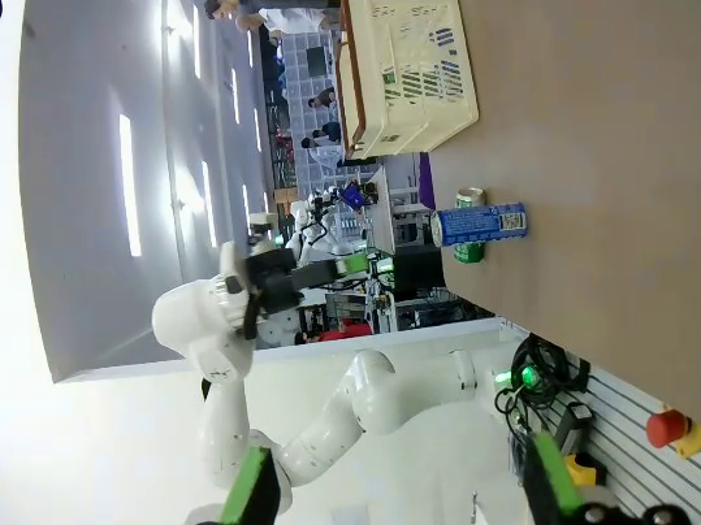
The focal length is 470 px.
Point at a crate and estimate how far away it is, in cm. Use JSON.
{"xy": [403, 68], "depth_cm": 65.9}
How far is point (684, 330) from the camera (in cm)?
34.1
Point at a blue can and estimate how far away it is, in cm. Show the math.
Pixel: (484, 224)
Edges: (477, 207), (481, 242)
Size in pixels = √((481 - 477)² + (242 - 207)²) = 35 px
Actual size ≈ 4.8 cm
Distance = focal length · actual size / size in pixels = 470 · 4.8 / 35 = 64.5 cm
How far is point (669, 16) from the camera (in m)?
0.267
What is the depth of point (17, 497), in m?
1.161
